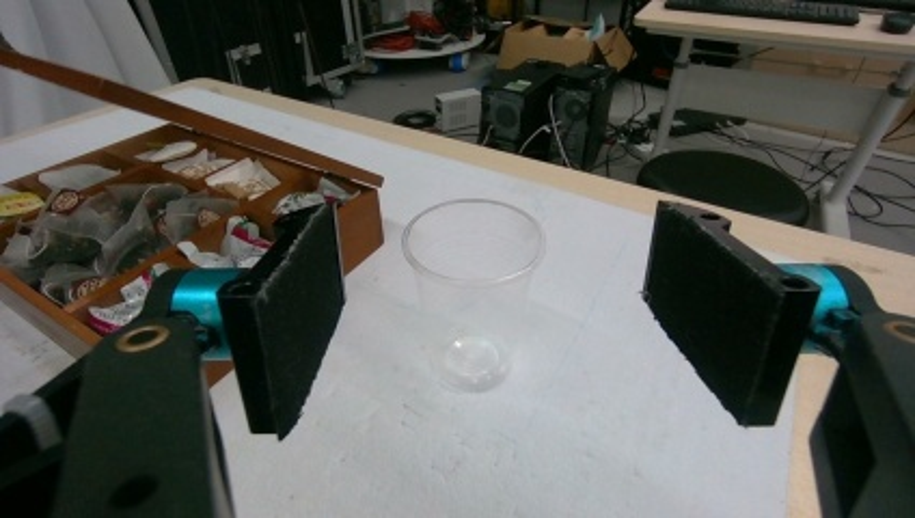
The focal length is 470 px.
In the camera view, which way is the cup from the yellow tag: left or right?
A: right B: left
A
The gripper's maximum opening is 9.9 centimetres. Is the cup too wide to go between the fingers?
A: No B: Yes
A
